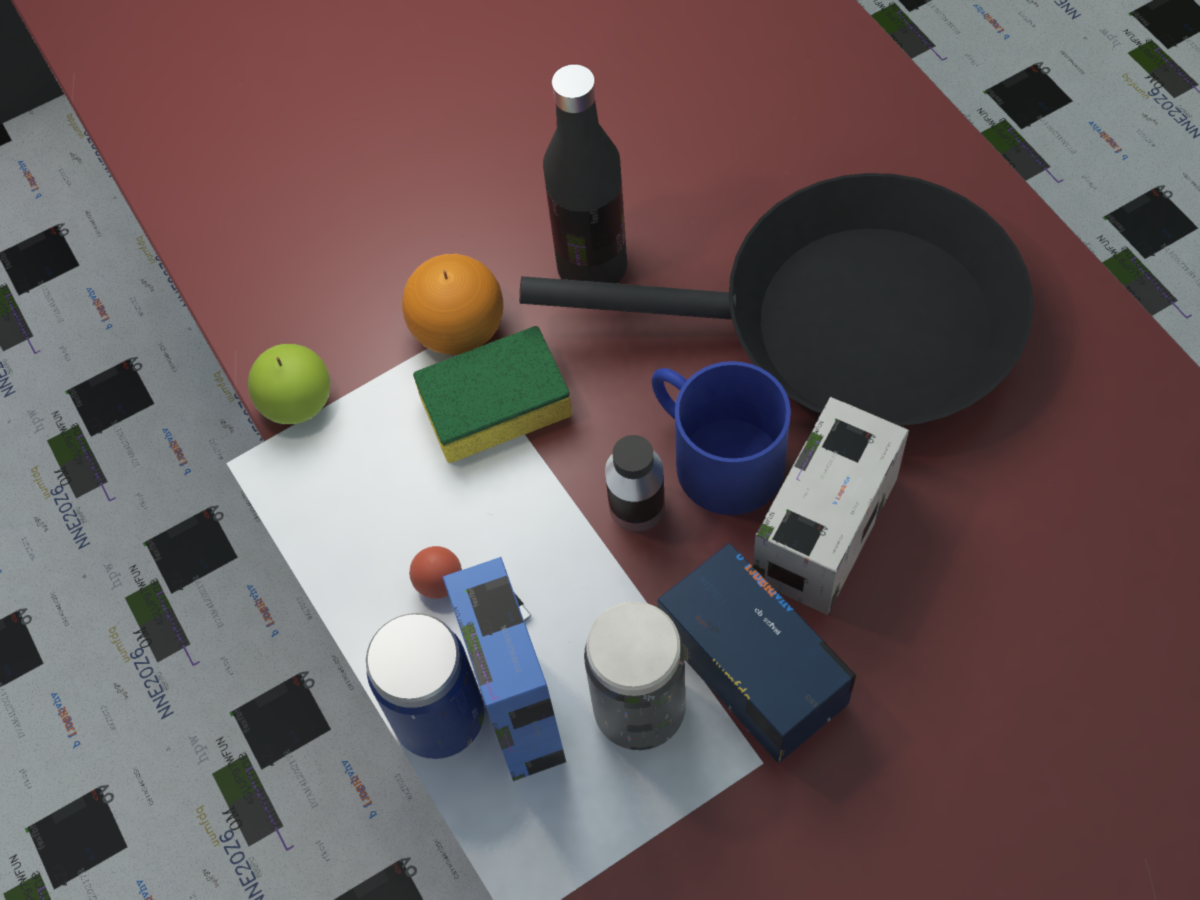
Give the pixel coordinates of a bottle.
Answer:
[584, 185]

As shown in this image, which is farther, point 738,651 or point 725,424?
point 725,424

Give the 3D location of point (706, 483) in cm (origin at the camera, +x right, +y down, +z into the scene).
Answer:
(8.0, 2.5, 119.3)

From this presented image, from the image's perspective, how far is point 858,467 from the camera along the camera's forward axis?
1151mm

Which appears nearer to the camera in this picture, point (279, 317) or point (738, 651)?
point (738, 651)

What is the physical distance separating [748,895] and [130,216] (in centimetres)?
168.9

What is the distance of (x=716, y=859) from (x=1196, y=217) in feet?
5.140

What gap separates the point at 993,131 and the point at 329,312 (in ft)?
4.576

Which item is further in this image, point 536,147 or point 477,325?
point 536,147

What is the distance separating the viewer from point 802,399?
123.8cm

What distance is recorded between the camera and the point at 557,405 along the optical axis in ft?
4.108

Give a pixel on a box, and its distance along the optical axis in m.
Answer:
(506, 667), 1.004 m

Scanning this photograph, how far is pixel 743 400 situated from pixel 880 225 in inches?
8.79

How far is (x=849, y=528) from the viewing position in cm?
112.9

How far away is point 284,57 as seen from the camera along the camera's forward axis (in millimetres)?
1472

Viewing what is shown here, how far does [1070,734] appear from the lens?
1.135m

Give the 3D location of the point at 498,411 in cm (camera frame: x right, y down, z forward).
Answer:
(-7.9, -3.0, 124.0)

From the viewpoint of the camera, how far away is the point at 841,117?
1.404 meters

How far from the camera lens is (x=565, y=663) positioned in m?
1.180
